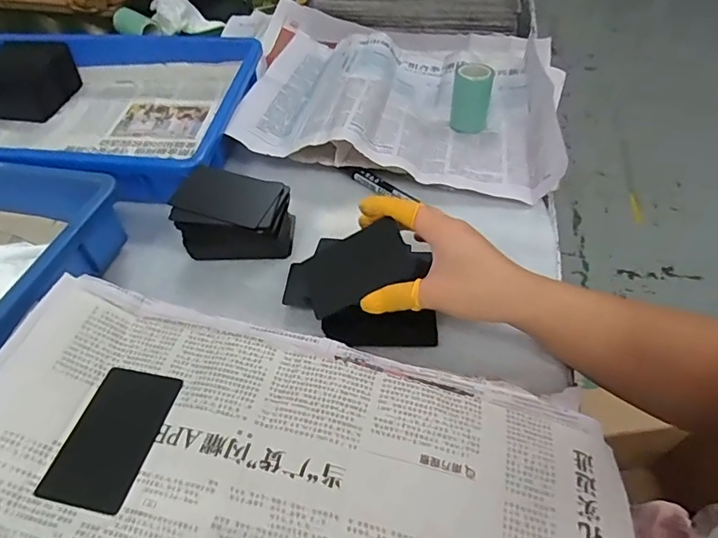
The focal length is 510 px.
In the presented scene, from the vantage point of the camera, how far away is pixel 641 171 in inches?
62.97

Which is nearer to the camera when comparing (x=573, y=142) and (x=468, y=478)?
(x=468, y=478)

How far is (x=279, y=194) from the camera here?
0.432m

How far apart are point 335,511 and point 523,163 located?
15.14 inches

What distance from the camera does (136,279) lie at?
434mm

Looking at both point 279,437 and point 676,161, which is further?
point 676,161

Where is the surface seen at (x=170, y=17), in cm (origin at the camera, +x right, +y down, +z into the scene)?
(-27.7, -37.1, 74.7)

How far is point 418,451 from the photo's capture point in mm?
300

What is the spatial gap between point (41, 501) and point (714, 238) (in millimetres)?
1645

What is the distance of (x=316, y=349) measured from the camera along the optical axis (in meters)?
0.353

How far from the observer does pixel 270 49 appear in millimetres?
677

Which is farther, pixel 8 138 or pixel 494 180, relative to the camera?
pixel 8 138

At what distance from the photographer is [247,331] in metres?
0.364

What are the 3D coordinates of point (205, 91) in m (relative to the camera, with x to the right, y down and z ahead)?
(-0.192, -0.222, 0.634)

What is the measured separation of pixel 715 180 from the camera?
1.533 m

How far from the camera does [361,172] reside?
0.511 meters

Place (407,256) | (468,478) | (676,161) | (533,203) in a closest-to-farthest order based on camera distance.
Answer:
(468,478) → (407,256) → (533,203) → (676,161)

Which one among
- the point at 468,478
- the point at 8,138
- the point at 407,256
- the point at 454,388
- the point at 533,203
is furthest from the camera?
the point at 8,138

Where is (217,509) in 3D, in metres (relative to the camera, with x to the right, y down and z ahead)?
(-0.077, 0.131, 0.277)

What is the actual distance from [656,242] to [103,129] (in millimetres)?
1428

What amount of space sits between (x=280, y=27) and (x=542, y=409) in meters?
0.595

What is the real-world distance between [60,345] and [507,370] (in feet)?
1.035

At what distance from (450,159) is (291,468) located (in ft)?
1.149
